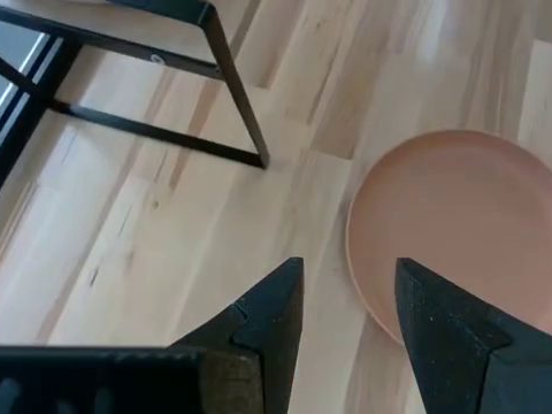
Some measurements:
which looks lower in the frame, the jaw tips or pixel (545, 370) pixel (545, 370)
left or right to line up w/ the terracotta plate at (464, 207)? right
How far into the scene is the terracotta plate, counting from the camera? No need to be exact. 309 mm
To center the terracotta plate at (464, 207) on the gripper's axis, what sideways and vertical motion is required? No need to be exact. right: 109 mm / down: 48 mm
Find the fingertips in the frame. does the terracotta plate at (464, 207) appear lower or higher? higher
